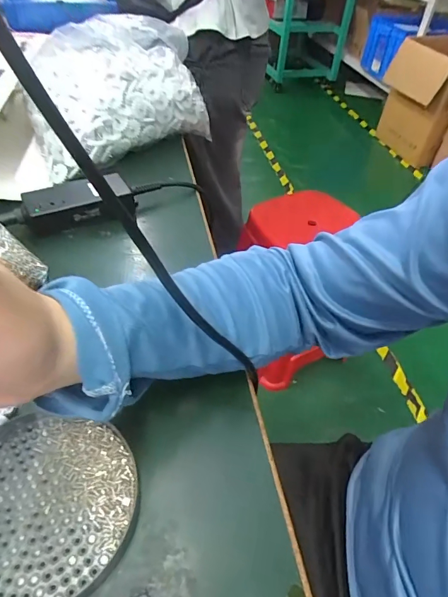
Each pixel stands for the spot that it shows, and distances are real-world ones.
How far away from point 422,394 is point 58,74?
1244mm

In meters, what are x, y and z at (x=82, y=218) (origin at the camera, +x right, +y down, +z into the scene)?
(-0.159, -0.090, 0.430)

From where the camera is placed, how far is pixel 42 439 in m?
0.262

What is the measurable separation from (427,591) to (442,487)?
74mm

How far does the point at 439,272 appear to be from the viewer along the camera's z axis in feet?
0.788

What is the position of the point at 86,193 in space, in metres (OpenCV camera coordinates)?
(-0.158, -0.121, 0.438)

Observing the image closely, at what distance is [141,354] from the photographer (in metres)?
0.227

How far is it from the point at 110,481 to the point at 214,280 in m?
0.149

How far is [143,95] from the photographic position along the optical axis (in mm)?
511

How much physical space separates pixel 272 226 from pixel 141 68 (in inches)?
22.52

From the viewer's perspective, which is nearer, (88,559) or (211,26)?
(88,559)

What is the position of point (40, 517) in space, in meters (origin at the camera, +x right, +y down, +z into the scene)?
(-0.111, 0.132, 0.231)

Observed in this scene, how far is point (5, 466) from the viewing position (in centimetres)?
24.9

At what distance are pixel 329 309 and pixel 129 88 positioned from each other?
40.4 centimetres

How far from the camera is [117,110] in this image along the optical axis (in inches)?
19.55

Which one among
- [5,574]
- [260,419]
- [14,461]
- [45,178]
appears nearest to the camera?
[5,574]

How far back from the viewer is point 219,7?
0.672 m

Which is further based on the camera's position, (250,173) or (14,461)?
(250,173)

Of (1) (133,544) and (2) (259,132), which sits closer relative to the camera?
(1) (133,544)

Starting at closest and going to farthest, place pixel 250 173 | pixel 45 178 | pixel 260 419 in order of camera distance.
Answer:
pixel 260 419
pixel 45 178
pixel 250 173

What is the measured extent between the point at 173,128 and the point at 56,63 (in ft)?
0.563

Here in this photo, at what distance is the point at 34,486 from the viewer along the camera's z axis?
242 mm

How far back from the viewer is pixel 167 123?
0.566m
